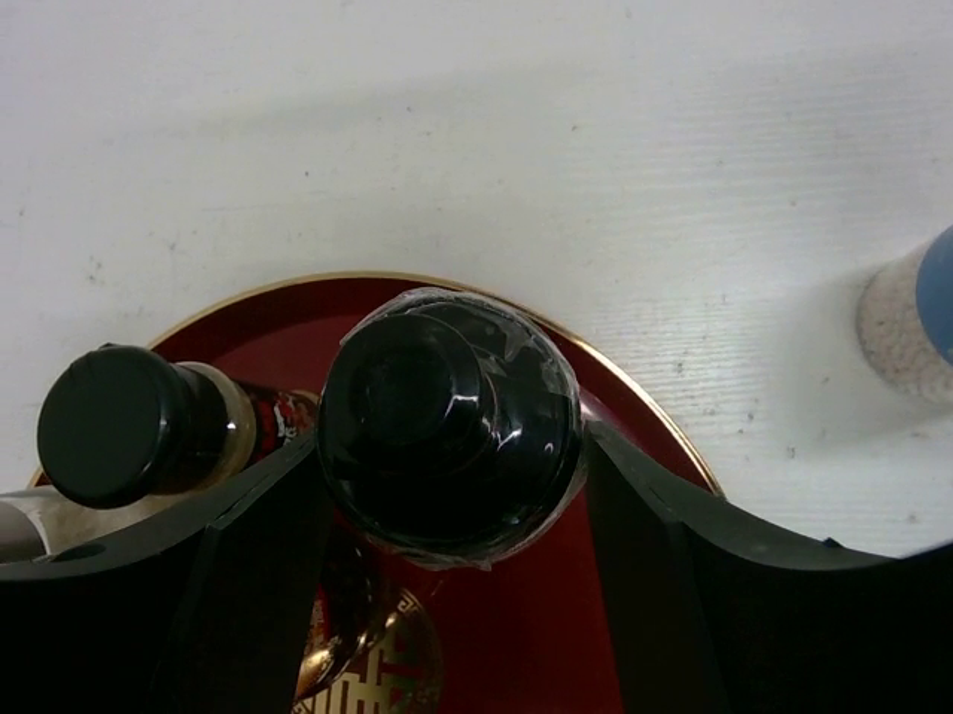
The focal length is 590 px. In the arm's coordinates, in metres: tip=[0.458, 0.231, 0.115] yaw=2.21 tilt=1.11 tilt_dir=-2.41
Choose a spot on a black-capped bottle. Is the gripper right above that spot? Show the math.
Black-capped bottle: at (448, 432)
Going straight down, the gripper lands at: (459, 437)
Offset right in the picture ≈ 0.008 m
Offset up in the picture ≈ -0.003 m
Picture right, in the arm's axes = (cos(yaw), sin(yaw)) = (cos(2.21), sin(2.21)) = (-0.597, 0.803)
Picture up, in the arm's axes = (-sin(yaw), cos(yaw)) = (-0.803, -0.597)
Move = offset right · picture right + offset up · picture up = 0.008 · (-0.597, 0.803) + (-0.003) · (-0.803, -0.597) = (-0.002, 0.008) m
Target = tip + move = (0.458, 0.231) + (-0.002, 0.008) = (0.456, 0.239) m
Length of the move = √((-0.002)² + 0.008²) = 0.008 m
Lined up (within 0.02 m)? 0.008 < 0.02, so yes
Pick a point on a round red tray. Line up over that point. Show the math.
Round red tray: at (521, 628)
Going straight down, the gripper lands at: (459, 437)
Offset right in the picture ≈ 0.003 m
Offset up in the picture ≈ -0.063 m
Picture right, in the arm's axes = (cos(yaw), sin(yaw)) = (cos(2.21), sin(2.21)) = (-0.597, 0.803)
Picture up, in the arm's axes = (-sin(yaw), cos(yaw)) = (-0.803, -0.597)
Move = offset right · picture right + offset up · picture up = 0.003 · (-0.597, 0.803) + (-0.063) · (-0.803, -0.597) = (0.049, 0.040) m
Target = tip + move = (0.458, 0.231) + (0.049, 0.040) = (0.507, 0.271) m
Length of the move = √(0.049² + 0.040²) = 0.063 m
Lined up before moving (within 0.02 m)? 0.063 ≥ 0.02, so no
